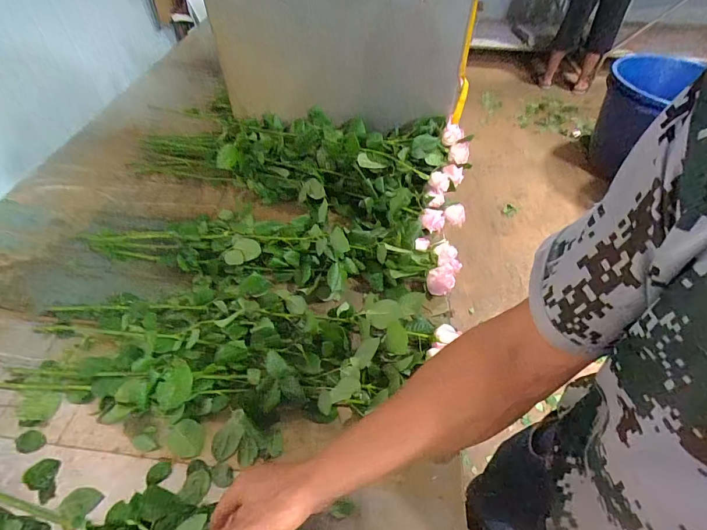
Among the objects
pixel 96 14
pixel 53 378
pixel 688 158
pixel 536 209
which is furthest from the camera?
pixel 536 209

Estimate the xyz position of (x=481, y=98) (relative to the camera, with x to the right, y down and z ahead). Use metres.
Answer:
(0.804, -1.041, 2.341)

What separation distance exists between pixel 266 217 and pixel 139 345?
1.172ft

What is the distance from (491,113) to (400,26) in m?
1.765

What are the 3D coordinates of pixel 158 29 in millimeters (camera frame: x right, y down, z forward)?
(-702, -846, 1347)

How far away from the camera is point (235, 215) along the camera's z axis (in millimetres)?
812

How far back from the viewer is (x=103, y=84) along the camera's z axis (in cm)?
114.0

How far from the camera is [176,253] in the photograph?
71.1 cm

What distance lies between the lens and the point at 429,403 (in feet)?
1.175

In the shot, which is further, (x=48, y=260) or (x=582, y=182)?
(x=582, y=182)

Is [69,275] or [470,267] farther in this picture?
[470,267]

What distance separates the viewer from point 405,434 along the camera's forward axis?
360 mm

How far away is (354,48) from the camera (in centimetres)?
86.9

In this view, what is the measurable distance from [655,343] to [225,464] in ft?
1.605

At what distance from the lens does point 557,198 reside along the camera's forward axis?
1906mm

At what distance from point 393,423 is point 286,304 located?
31.8 cm

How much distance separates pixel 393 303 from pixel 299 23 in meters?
0.580

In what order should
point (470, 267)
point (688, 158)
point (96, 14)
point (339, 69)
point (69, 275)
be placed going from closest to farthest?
point (688, 158) → point (69, 275) → point (339, 69) → point (96, 14) → point (470, 267)

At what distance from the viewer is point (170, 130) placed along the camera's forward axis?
3.321 ft

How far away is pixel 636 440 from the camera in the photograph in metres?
0.245

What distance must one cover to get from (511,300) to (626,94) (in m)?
1.255

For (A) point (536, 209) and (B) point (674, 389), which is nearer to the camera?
(B) point (674, 389)

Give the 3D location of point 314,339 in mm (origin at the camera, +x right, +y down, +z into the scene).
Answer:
(-59, 114, 570)
